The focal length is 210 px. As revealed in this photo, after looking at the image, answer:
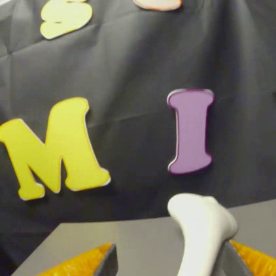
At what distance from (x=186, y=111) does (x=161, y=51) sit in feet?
0.745

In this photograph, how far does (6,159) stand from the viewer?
2.059 feet

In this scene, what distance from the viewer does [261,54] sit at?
50.4 centimetres

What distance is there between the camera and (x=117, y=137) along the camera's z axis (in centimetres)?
62.4

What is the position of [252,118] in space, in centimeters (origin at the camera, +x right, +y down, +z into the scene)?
(33.5, -7.5, 56.1)

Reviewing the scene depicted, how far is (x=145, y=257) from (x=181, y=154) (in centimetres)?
41.6

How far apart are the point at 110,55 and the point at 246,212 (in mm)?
596

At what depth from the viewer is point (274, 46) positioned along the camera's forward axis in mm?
439

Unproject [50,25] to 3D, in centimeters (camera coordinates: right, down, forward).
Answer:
(-33.6, -47.4, 60.5)

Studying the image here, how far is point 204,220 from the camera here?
22.1 centimetres

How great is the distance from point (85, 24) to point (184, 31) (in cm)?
32.6

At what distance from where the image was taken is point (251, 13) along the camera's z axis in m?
0.476

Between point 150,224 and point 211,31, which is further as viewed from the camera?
point 211,31

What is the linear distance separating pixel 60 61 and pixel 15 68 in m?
0.186

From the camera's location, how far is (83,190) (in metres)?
0.639

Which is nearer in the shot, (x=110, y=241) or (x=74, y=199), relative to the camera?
(x=110, y=241)

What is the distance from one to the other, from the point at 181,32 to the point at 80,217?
2.486 ft

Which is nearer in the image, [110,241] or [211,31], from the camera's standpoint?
[110,241]

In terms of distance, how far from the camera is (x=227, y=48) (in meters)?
0.564

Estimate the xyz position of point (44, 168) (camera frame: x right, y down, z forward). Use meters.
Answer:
(-0.304, 0.101, 0.627)

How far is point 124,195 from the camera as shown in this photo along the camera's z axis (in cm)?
64.0
